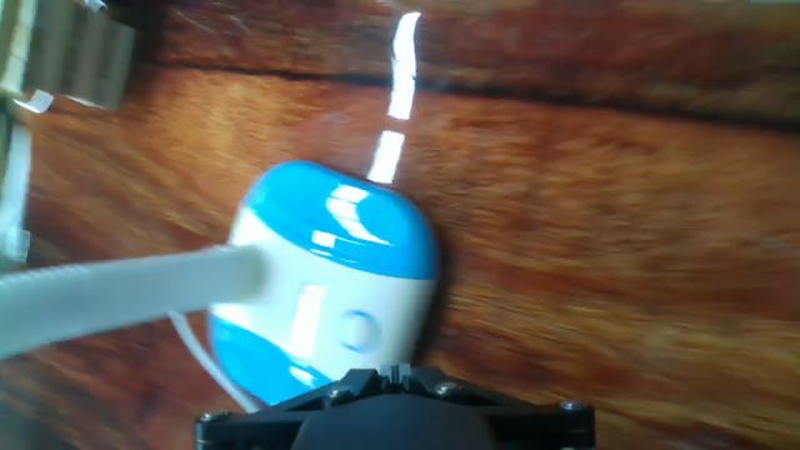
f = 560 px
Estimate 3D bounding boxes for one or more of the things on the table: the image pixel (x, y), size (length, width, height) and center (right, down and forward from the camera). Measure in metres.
1. blue and white lamp: [351, 264], [0.167, 0.154, 0.036], [-0.055, 0.048, 0.389] m

